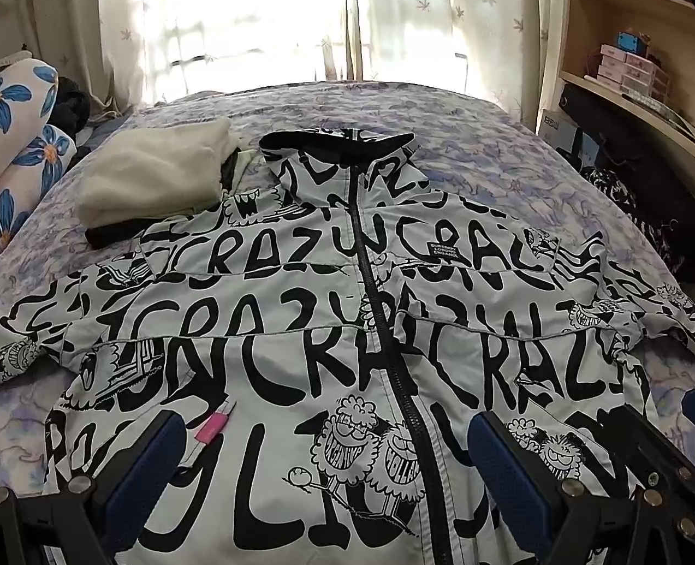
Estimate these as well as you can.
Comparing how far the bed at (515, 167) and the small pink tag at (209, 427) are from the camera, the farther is the bed.
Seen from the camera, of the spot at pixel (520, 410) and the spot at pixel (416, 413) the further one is the spot at pixel (520, 410).
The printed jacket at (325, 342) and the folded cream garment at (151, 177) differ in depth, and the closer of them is the printed jacket.
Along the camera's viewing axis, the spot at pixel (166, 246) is 41.9 cm out.
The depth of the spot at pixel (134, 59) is 95.5 cm.
